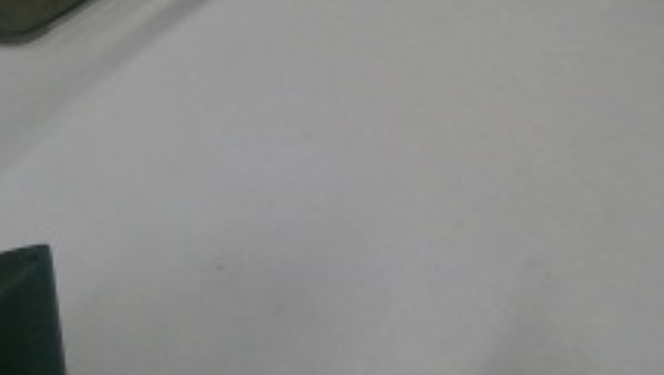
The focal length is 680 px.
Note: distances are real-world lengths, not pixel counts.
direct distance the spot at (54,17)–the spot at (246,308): 12.3 centimetres
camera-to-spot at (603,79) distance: 22.6 centimetres
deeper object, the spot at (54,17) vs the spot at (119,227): the spot at (54,17)
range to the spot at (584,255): 17.4 centimetres
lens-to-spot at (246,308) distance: 15.4 centimetres
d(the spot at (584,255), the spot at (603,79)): 7.8 centimetres
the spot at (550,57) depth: 23.1 centimetres
